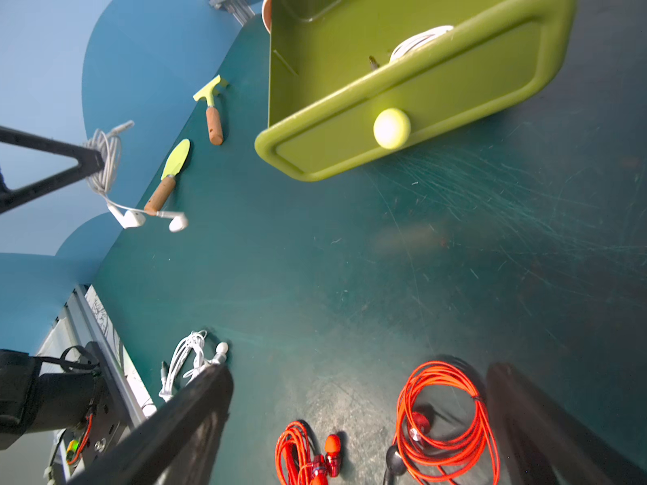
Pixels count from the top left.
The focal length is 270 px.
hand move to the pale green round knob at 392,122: right: 1 inch, up: 3 inches and forward: 5 inches
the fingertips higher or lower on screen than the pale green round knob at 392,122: lower
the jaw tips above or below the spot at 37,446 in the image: above
